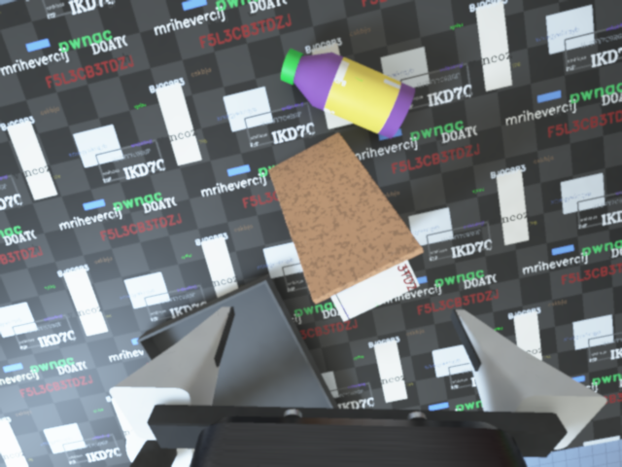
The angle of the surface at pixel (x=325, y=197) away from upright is 39°.
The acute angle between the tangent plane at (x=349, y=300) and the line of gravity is 90°.
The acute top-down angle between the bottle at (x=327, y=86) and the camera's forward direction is 71°.
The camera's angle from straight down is 10°.
